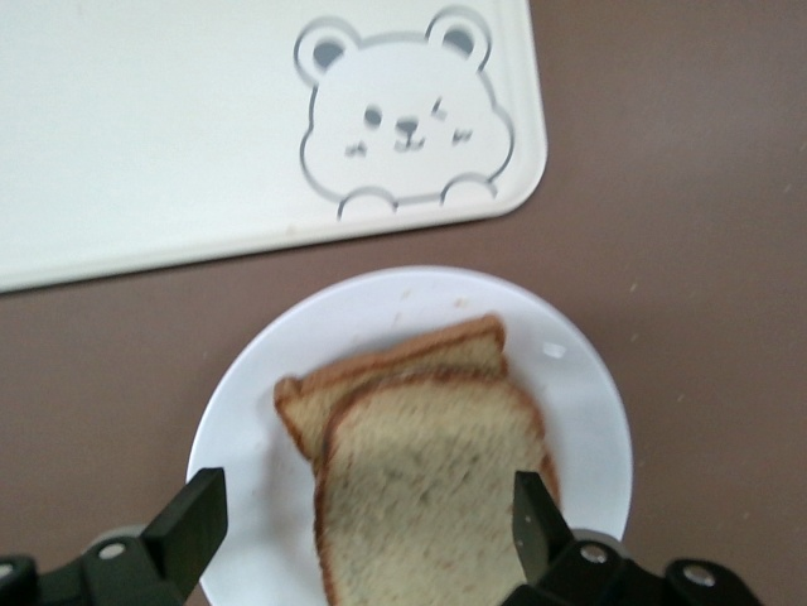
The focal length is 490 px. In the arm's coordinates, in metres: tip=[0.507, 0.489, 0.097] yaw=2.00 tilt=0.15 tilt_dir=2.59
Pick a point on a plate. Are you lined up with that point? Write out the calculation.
Plate: at (246, 417)
Where the gripper would land: (367, 442)
Offset right in the image ~ -0.055 m
Offset up in the image ~ 0.005 m
Image right, in the arm's axes = (cos(yaw), sin(yaw)) = (cos(2.00), sin(2.00)) = (-0.416, 0.909)
Image up, in the arm's axes = (-sin(yaw), cos(yaw)) = (-0.909, -0.416)
Move = offset right * image right + offset up * image up = -0.055 * (-0.416, 0.909) + 0.005 * (-0.909, -0.416) = (0.018, -0.052) m
Target = tip + move = (0.507, 0.489) + (0.018, -0.052) = (0.525, 0.437) m
Distance to move = sqrt(0.018**2 + (-0.052)**2) = 0.055 m
Lined up (within 0.02 m)? 0.055 >= 0.02, so no
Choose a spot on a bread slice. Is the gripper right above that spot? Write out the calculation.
Bread slice: at (429, 487)
Where the gripper would land: (367, 442)
Offset right in the image ~ 0.026 m
Offset up in the image ~ -0.021 m
Image right, in the arm's axes = (cos(yaw), sin(yaw)) = (cos(2.00), sin(2.00)) = (-0.416, 0.909)
Image up, in the arm's axes = (-sin(yaw), cos(yaw)) = (-0.909, -0.416)
Move = offset right * image right + offset up * image up = 0.026 * (-0.416, 0.909) + (-0.021) * (-0.909, -0.416) = (0.008, 0.032) m
Target = tip + move = (0.507, 0.489) + (0.008, 0.032) = (0.515, 0.521) m
Distance to move = sqrt(0.008**2 + 0.032**2) = 0.033 m
Lined up (within 0.02 m)? 0.033 >= 0.02, so no
